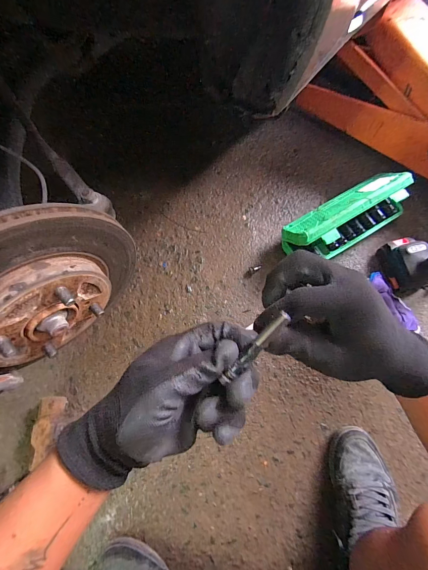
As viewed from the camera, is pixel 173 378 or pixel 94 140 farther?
pixel 94 140

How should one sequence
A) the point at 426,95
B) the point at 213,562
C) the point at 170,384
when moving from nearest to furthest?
the point at 170,384 < the point at 213,562 < the point at 426,95

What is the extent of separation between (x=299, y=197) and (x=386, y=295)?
0.990ft

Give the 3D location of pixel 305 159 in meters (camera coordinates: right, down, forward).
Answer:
(0.235, -0.324, 0.727)

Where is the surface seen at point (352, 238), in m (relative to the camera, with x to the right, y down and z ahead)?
(0.310, -0.105, 0.633)

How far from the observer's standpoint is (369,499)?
1.541ft

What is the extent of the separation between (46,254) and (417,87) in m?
0.734

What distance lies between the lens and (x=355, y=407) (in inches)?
22.33

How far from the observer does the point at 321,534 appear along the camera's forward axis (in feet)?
1.671

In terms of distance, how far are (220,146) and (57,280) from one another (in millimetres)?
601

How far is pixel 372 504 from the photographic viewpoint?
464 millimetres

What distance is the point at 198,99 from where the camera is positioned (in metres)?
0.655

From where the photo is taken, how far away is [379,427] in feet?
1.813

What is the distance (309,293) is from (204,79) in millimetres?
633

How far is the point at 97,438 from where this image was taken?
198 mm

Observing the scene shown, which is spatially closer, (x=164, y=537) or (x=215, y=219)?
(x=164, y=537)

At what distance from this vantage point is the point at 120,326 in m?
0.625

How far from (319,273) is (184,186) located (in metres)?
0.578

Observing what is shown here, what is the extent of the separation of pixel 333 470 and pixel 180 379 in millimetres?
490

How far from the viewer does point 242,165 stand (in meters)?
0.723

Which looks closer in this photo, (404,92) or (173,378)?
(173,378)

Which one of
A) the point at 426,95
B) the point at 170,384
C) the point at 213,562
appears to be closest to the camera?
the point at 170,384

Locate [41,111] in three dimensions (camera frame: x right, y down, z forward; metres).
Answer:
(-0.313, -0.315, 0.510)
